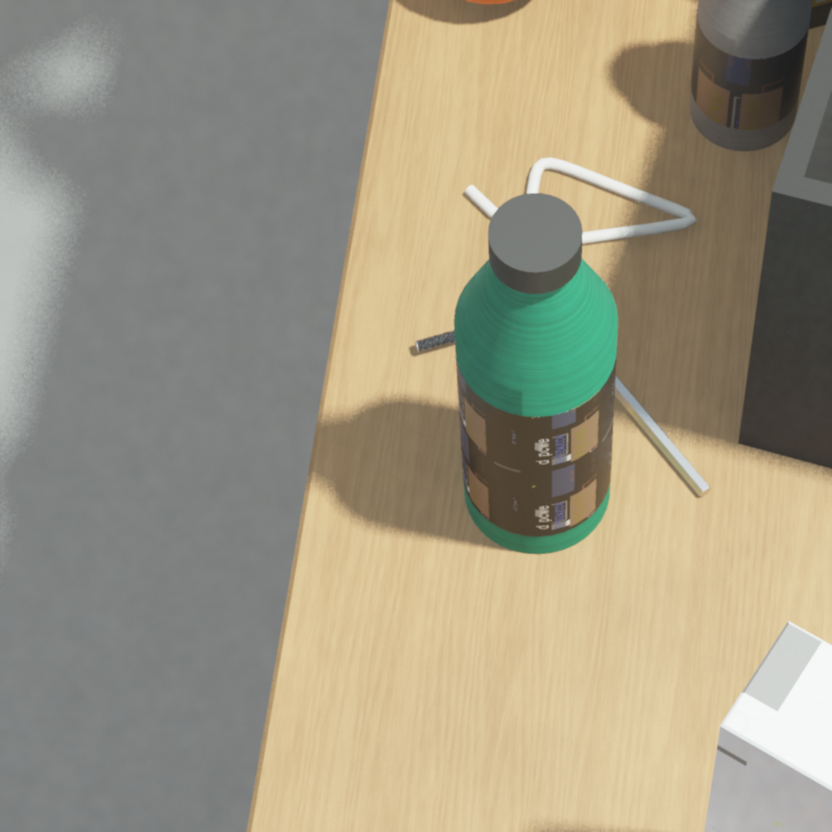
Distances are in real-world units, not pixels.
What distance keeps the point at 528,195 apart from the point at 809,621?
8.43 inches

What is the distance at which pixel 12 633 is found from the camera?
1.813 m

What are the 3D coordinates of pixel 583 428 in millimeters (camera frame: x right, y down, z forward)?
(57, 4, 896)

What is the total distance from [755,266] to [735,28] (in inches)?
3.79

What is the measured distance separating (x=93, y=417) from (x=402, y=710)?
38.72 inches

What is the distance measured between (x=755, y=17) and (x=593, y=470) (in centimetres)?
18.9

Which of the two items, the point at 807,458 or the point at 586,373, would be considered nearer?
the point at 586,373

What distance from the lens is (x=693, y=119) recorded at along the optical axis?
1.059 meters

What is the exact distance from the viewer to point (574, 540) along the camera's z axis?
3.175ft

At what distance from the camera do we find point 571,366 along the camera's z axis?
86.0 cm

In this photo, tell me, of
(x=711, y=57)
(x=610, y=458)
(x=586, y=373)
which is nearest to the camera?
(x=586, y=373)

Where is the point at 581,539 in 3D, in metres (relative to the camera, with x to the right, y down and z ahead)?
(0.061, 0.046, 0.971)

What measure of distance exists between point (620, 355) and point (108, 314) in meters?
0.975

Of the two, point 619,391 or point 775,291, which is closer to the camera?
point 775,291

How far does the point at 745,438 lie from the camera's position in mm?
984

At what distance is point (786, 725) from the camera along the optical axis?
29.03 inches

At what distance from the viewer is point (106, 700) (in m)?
1.785

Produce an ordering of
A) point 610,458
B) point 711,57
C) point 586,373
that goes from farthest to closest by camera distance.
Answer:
point 711,57 → point 610,458 → point 586,373

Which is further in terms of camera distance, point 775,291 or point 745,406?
point 745,406

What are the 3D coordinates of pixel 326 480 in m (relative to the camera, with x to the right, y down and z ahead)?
(-0.034, 0.024, 0.989)

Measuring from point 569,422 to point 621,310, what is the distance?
0.470 feet

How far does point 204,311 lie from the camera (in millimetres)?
1933

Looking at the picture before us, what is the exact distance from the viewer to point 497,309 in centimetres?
84.9
